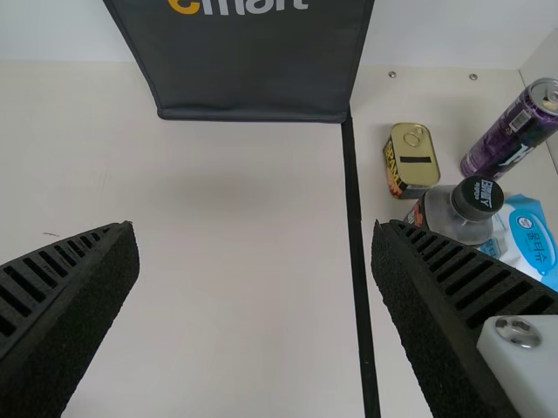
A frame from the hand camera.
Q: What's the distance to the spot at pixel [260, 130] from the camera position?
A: Maybe 542 mm.
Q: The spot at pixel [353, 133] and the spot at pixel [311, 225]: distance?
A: Around 175 mm.
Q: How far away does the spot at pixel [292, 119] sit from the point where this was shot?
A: The camera is 545 mm from the spot at pixel [292, 119].
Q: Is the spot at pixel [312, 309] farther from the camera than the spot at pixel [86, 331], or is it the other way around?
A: The spot at pixel [312, 309] is further away.
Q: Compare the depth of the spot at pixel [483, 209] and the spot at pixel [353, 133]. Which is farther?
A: The spot at pixel [353, 133] lies farther out.
